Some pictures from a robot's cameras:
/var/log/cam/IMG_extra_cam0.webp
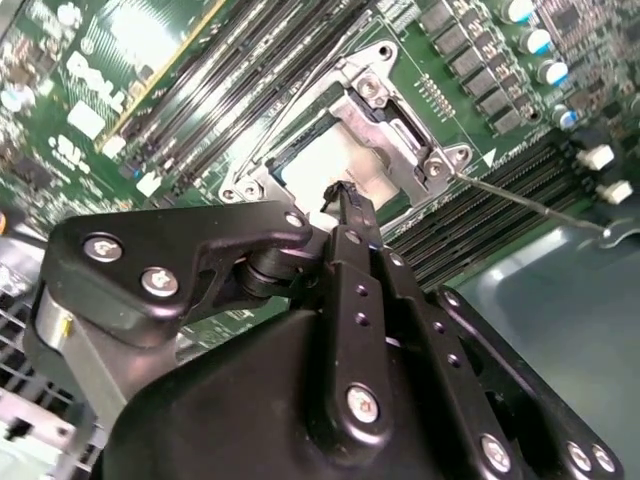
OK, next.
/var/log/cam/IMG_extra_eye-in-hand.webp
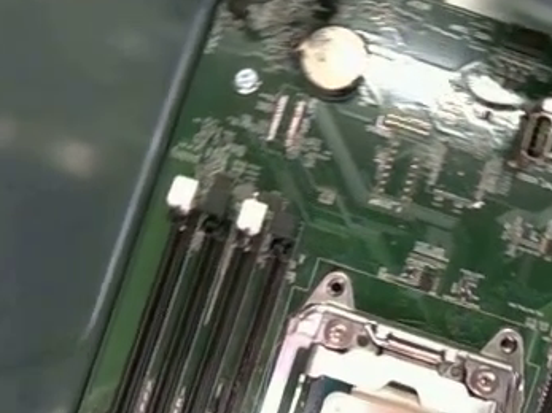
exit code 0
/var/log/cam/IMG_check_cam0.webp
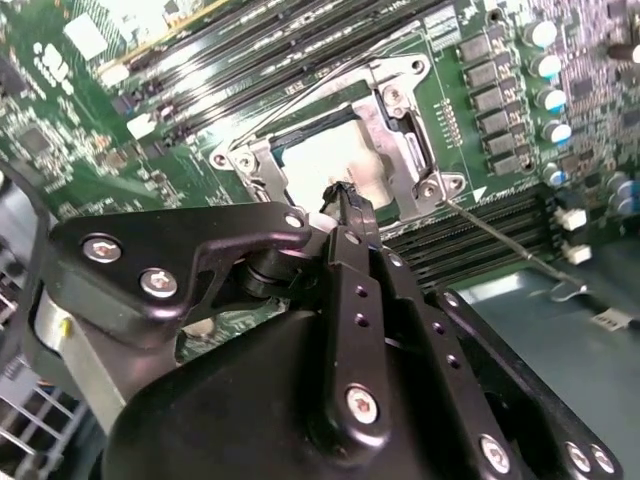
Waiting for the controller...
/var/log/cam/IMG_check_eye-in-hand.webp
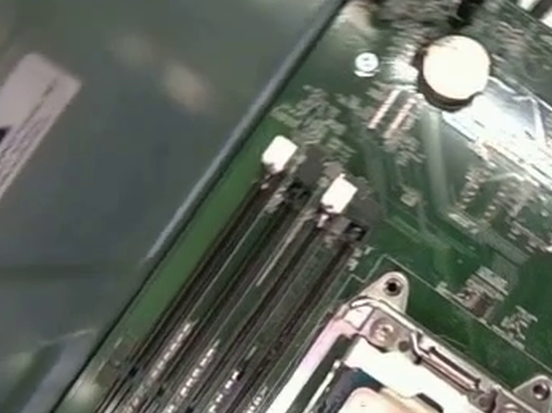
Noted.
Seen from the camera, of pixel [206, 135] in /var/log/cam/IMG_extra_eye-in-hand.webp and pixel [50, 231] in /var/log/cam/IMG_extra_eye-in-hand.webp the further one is pixel [206, 135] in /var/log/cam/IMG_extra_eye-in-hand.webp.
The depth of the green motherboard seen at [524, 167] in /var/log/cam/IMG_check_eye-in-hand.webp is 19.2 centimeters.
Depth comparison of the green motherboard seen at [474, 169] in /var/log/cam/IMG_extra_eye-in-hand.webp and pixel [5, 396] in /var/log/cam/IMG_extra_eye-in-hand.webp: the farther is the green motherboard seen at [474, 169] in /var/log/cam/IMG_extra_eye-in-hand.webp.
